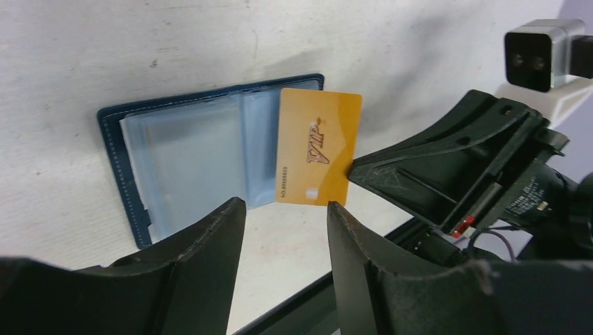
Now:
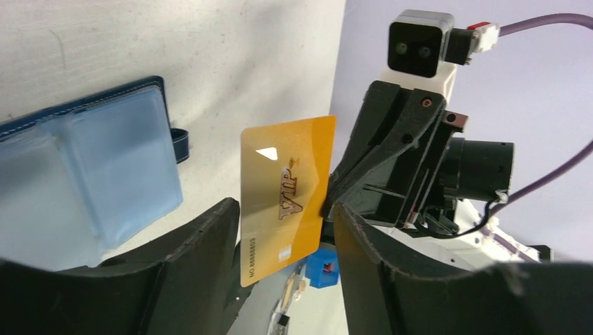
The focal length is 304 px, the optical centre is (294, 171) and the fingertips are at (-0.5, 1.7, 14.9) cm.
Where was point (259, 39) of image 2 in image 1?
[426, 52]
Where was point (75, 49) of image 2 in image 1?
[265, 44]
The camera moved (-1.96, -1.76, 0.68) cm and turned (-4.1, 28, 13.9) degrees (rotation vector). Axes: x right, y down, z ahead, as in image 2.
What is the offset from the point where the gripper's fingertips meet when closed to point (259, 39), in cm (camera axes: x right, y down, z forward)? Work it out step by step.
Match in image 1: (426, 52)
Lens distortion: small, but the parallax is too slight for a reliable depth
Estimated depth ≈ 32.1 cm
Right of the camera ≈ -3.8 cm
Down from the camera ≈ -14.1 cm
From the fingertips = (right, down, depth) - fingertips = (-3.8, -14.1, 32.1) - (-0.5, 1.7, 14.9) = (-3.3, -15.8, 17.2) cm
Between the fingers? no
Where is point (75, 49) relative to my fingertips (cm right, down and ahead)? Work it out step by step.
Match in image 1: (265, 44)
Lens distortion: small
Corrected for the turn = (265, 44) rotated by (4.1, -28, -13.9) degrees = (45, 19)
Disparity in x = 45 - 75 = -30 px
Pixels from centre = 45 - 294 = -249 px
Depth = (focal length · move right - pixels from centre · move ahead) / disparity = (304 · (-1.96) - (-249) · 0.68) / (-30) = (-595.84 - (-169.32)) / (-30) = -426.52 / (-30) = 14.2 cm
Right of the camera ≈ -10.4 cm
Down from the camera ≈ -5.8 cm
From the fingertips = (right, down, depth) - fingertips = (-10.4, -5.8, 14.2) - (-0.5, 1.7, 14.9) = (-9.9, -7.5, -0.7) cm
Between the fingers? no
